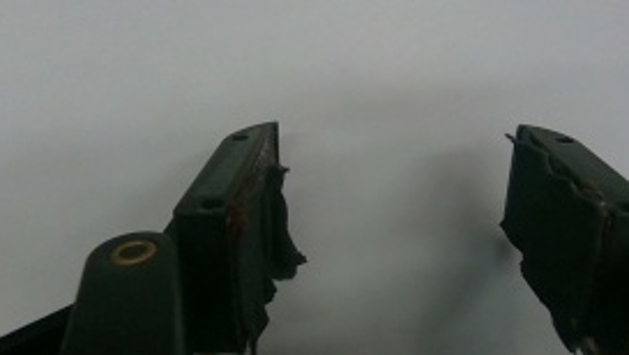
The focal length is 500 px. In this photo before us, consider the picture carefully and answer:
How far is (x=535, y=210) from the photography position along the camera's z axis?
0.092 m

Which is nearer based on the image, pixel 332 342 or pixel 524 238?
pixel 524 238

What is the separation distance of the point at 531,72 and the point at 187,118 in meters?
0.106

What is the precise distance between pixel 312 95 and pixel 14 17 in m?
0.100

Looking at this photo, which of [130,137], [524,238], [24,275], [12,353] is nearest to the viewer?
[12,353]

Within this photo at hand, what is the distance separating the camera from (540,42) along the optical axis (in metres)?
0.156

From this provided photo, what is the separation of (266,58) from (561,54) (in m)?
0.095

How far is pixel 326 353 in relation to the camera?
0.130 meters

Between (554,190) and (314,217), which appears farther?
(314,217)

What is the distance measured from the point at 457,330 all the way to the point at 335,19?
101 millimetres

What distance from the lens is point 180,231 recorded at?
2.98 inches

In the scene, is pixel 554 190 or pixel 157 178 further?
pixel 157 178

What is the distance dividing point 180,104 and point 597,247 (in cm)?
11.6

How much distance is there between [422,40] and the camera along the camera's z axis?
15.8 centimetres

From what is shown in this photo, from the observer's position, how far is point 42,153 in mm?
141

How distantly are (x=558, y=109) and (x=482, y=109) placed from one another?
0.91 inches

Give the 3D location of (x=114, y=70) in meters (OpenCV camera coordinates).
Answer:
(-0.061, -0.033, 0.155)

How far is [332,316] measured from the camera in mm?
130

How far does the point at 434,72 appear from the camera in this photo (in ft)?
0.505

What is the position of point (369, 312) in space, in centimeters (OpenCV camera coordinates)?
(1.5, 3.5, 13.3)

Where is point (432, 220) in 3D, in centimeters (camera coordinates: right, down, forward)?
(3.3, 1.2, 14.0)

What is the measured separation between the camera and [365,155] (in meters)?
0.146

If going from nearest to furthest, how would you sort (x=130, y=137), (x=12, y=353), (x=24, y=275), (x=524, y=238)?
(x=12, y=353)
(x=524, y=238)
(x=24, y=275)
(x=130, y=137)
